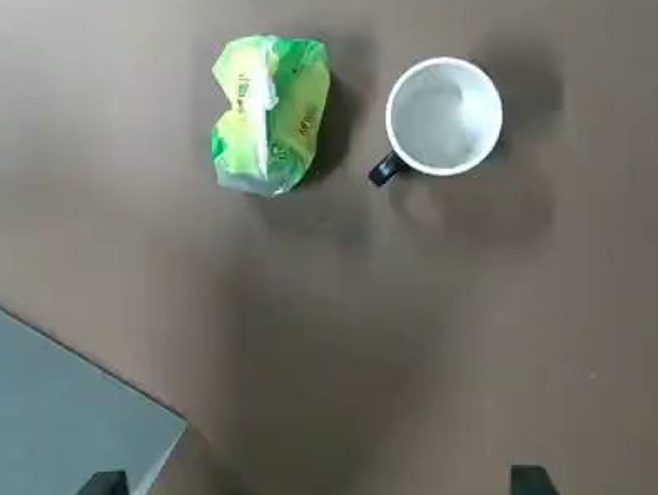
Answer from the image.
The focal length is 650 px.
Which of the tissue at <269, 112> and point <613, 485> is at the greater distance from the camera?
point <613, 485>

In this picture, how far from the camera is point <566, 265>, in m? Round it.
I'd say 0.61 meters.

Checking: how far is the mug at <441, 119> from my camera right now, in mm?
Depth: 601 millimeters.

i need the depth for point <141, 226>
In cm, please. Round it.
Point <141, 226> sits about 64 centimeters away.

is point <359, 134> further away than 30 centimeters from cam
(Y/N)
Y

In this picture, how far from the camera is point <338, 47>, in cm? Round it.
61 centimeters.

